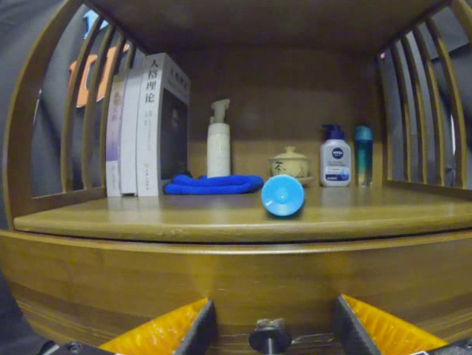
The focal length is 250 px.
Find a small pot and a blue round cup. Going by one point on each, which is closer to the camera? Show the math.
Small pot: at (289, 164), depth ~ 42.7 cm
Blue round cup: at (283, 193), depth ~ 17.9 cm
Depths: 17.9 < 42.7
Closer: blue round cup
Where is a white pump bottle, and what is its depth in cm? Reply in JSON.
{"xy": [216, 158], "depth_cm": 44.2}
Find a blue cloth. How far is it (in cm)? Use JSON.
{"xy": [234, 183], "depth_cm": 36.0}
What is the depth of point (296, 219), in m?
0.17
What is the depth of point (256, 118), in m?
0.49
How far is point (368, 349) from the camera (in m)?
0.09
